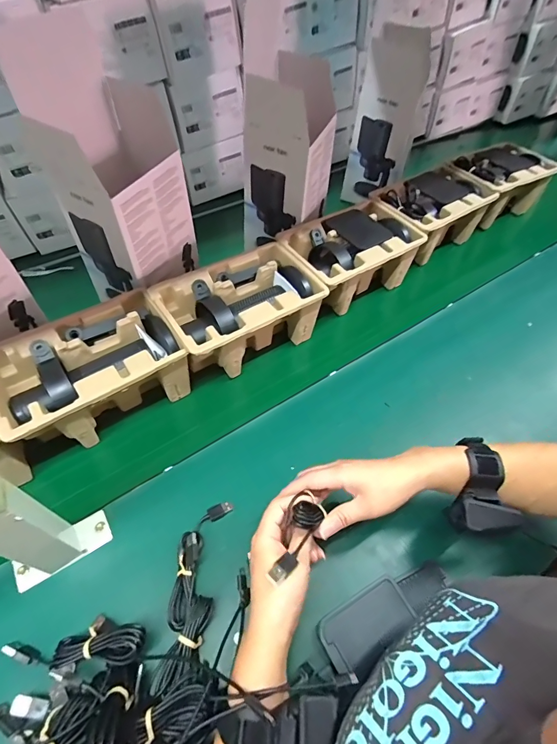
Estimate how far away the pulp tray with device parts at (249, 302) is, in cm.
58.3
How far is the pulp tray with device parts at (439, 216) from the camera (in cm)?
77.1
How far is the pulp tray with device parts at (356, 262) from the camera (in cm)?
67.4
